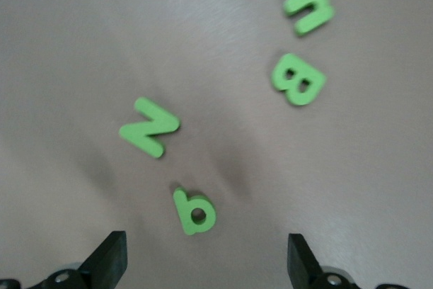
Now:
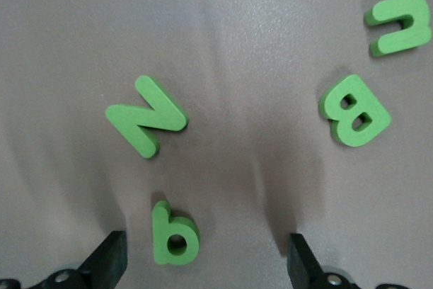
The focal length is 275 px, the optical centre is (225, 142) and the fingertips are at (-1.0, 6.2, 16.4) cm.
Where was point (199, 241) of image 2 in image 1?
[214, 209]
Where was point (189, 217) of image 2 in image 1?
[202, 193]
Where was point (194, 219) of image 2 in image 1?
[206, 194]
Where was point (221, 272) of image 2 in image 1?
[238, 229]
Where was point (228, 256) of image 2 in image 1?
[241, 216]
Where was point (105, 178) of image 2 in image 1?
[131, 182]
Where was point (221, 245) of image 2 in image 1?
[232, 209]
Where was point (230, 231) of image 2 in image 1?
[236, 196]
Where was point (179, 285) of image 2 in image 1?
[209, 249]
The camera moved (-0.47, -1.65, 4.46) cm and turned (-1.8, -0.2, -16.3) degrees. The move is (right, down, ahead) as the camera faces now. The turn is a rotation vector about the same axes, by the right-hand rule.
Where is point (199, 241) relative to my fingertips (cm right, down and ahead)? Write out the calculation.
Same point in image 1: (214, 209)
Lens distortion: small
Without the rotation = (214, 209) rotated by (1.8, 0.2, 16.3) degrees = (198, 194)
Disparity in y = 194 - 241 = -47 px
Pixels from centre = 194 - 142 = 52 px
Depth = (focal length * move down - pixels from centre * move ahead) / disparity = (275 * (-1.65) - 52 * 4.46) / (-47) = (-453.75 - 231.92) / (-47) = -685.67 / (-47) = 14.6 cm
Right of the camera = (x - centre x) * depth / focal length = (199 - 225) * 14.6 / 275 = -1.4 cm
Down from the camera = (y - centre y) * depth / focal length = (241 - 142) * 14.6 / 275 = 5.3 cm
From the fingertips = (right, down, depth) - fingertips = (-1.4, 5.3, 14.6) - (-1.0, 6.2, 16.4) = (-0.4, -0.9, -1.8) cm
Between the fingers? maybe
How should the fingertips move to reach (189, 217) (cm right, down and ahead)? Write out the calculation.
Same point in image 1: (202, 193)
Lens distortion: small
Without the rotation = (202, 193) rotated by (1.8, 0.2, 16.3) degrees = (191, 176)
Disparity in y = 176 - 217 = -41 px
Pixels from centre = 176 - 142 = 34 px
Depth = (focal length * move down - pixels from centre * move ahead) / disparity = (275 * (-1.65) - 34 * 4.46) / (-41) = (-453.75 - 151.64) / (-41) = -605.39 / (-41) = 14.8 cm
Right of the camera = (x - centre x) * depth / focal length = (189 - 225) * 14.8 / 275 = -1.9 cm
Down from the camera = (y - centre y) * depth / focal length = (217 - 142) * 14.8 / 275 = 4.0 cm
From the fingertips = (right, down, depth) - fingertips = (-1.9, 4.0, 14.8) - (-1.0, 6.2, 16.4) = (-0.9, -2.2, -1.6) cm
Between the fingers? no
